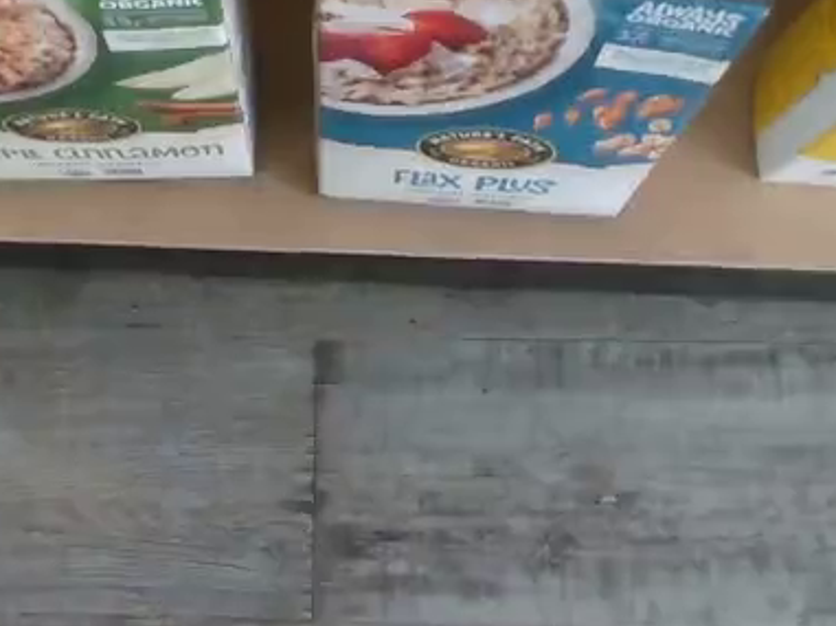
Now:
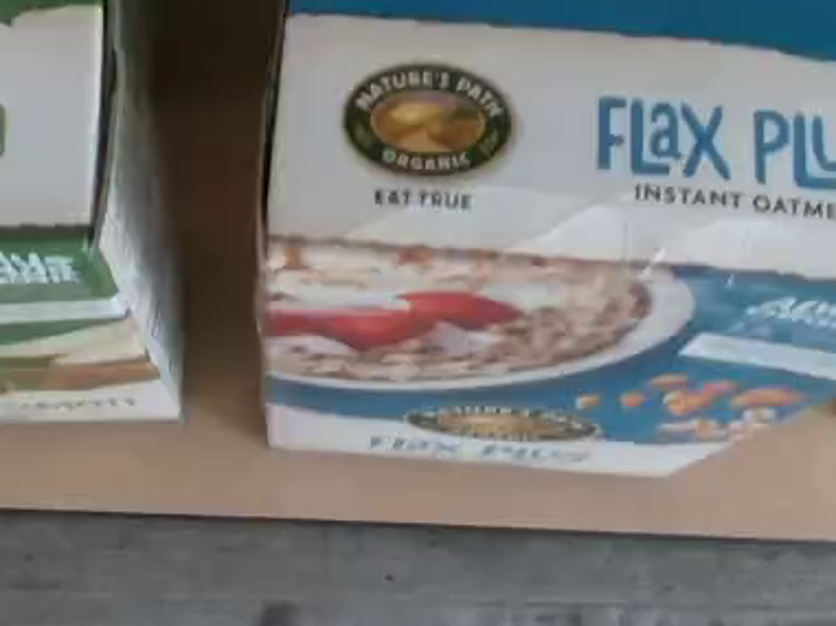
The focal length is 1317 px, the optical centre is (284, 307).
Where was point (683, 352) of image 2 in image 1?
[597, 63]
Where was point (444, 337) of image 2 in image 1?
[439, 58]
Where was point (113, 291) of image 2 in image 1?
[220, 20]
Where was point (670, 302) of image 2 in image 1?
[579, 15]
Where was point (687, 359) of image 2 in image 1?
[601, 70]
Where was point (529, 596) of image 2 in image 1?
[521, 334]
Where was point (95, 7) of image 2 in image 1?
out of view
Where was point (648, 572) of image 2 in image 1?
[614, 315]
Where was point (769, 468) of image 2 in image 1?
[697, 213]
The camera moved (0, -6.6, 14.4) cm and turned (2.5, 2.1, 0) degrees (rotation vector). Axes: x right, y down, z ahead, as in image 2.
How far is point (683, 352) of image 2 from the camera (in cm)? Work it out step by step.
Match in image 1: (597, 63)
Lens distortion: small
With the camera's turn undone = (597, 63) rotated by (-2.5, -2.1, 0) degrees = (544, 124)
Parallax in y = 124 - 352 = -228 px
Pixels from centre = 124 - 307 = -183 px
Depth = (focal length * move down - pixels from centre * move ahead) / parallax = (1317 * (-6.6) - (-183) * 14.4) / (-228) = (-8692.2 - (-2635.2)) / (-228) = -6057 / (-228) = 26.6 cm
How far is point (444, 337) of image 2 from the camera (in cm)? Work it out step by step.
Match in image 1: (439, 58)
Lens distortion: small
With the camera's turn undone = (439, 58) rotated by (-2.5, -2.1, 0) degrees = (389, 118)
Parallax in y = 118 - 337 = -219 px
Pixels from centre = 118 - 307 = -189 px
Depth = (focal length * move down - pixels from centre * move ahead) / parallax = (1317 * (-6.6) - (-189) * 14.4) / (-219) = (-8692.2 - (-2721.6)) / (-219) = -5970.6 / (-219) = 27.3 cm
